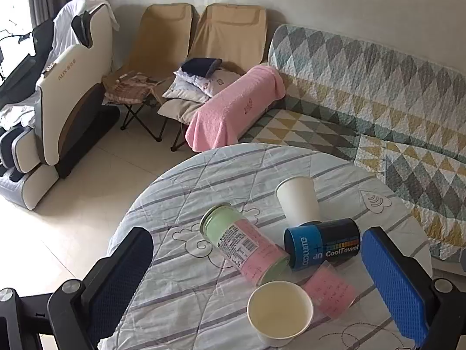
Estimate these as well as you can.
### Photographed from the same distance, which would take up fewer pixels in the image, the pink towel at pixel (228, 115) or the white paper cup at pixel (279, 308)?
The white paper cup

### Which of the pink towel at pixel (228, 115) or the white paper cup would throw a shadow covering more area if both stood equally far from a single light?
The pink towel

